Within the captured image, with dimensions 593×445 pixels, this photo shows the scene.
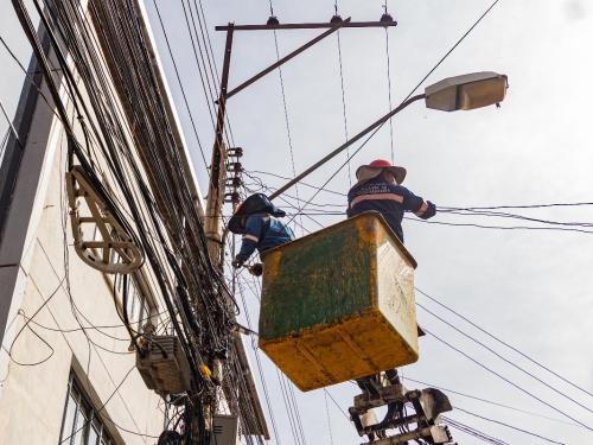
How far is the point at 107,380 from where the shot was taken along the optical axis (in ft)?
26.7

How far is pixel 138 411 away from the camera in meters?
9.19

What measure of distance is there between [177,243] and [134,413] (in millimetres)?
3443

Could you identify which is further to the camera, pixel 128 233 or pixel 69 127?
pixel 128 233

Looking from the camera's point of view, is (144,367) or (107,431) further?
(107,431)

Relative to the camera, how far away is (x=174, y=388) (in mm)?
6596

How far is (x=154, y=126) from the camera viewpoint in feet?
19.3

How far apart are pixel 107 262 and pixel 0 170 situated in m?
1.61

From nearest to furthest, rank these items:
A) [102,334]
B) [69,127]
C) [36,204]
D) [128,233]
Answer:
[69,127] < [128,233] < [36,204] < [102,334]

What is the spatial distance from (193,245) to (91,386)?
2239 mm

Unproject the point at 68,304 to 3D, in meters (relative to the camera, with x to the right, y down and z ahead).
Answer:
(-1.89, 0.68, 7.25)

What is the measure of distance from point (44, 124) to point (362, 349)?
370 cm

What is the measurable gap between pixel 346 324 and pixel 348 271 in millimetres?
333

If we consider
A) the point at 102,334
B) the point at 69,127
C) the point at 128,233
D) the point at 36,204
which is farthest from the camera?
the point at 102,334

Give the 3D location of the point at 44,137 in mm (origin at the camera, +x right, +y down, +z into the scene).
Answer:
(-2023, -685, 7029)

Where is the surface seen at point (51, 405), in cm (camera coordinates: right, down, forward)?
(-187, 140, 669)

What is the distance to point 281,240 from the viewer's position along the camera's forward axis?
22.4 feet

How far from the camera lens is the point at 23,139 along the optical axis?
7.00m

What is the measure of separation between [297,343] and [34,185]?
2.91 meters

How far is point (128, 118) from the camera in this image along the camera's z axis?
8.98 m

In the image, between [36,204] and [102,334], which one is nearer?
[36,204]

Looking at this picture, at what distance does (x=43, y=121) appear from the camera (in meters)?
7.13

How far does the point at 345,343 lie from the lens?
4.68 m
